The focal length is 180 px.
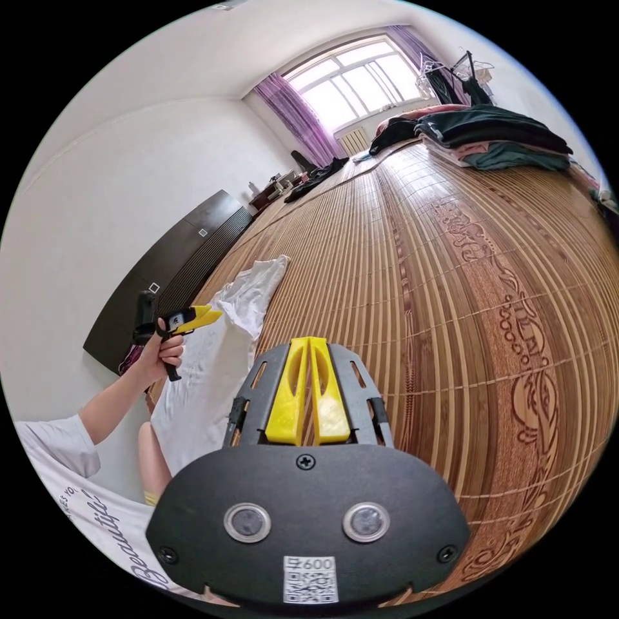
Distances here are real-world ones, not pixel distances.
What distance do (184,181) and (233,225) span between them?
2.554ft

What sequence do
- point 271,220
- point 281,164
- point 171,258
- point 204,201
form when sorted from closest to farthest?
point 271,220 → point 171,258 → point 204,201 → point 281,164

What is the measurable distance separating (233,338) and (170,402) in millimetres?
328

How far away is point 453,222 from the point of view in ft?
0.55

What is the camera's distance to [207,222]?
1.53 meters

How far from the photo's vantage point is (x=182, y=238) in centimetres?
134.0

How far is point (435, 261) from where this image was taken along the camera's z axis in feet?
0.56

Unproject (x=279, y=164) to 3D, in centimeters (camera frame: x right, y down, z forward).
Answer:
(-44.8, -259.0, 243.2)

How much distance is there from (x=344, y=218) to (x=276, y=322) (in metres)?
0.32

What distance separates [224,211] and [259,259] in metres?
1.57

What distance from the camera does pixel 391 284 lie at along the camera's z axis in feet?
0.73

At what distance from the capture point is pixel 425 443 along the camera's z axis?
97 mm

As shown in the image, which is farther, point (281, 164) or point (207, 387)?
point (281, 164)

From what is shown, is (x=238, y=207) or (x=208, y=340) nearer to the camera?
(x=208, y=340)

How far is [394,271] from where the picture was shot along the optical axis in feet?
0.75

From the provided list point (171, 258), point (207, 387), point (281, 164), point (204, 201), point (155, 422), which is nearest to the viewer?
point (207, 387)

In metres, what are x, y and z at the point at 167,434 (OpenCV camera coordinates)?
(-0.363, 0.308, 0.337)

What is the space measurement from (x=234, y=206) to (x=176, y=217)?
0.66 meters

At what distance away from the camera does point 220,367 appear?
35.1cm

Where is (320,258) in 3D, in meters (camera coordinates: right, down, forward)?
(0.030, -0.126, 0.377)

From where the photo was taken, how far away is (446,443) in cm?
8.4

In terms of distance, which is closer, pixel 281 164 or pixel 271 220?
pixel 271 220

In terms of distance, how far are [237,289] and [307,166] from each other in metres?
3.54
